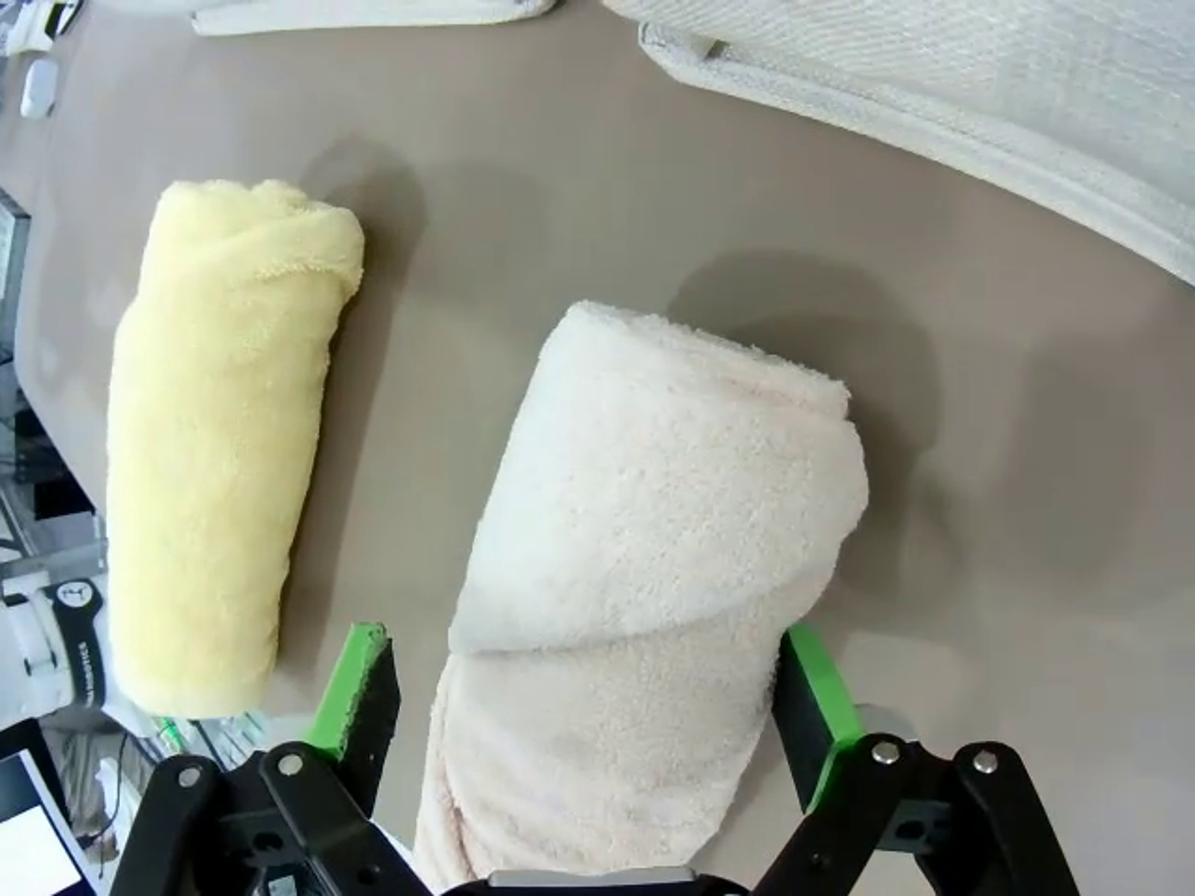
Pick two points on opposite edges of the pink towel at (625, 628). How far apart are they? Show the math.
Physical size ~ 6.6 cm
Endpoints: (466, 573), (771, 680)
Size in the image = sqrt((771 - 466)**2 + (680 - 573)**2) = 323 px
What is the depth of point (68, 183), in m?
0.398
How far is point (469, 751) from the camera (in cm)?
14.1
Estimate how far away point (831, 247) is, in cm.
15.7
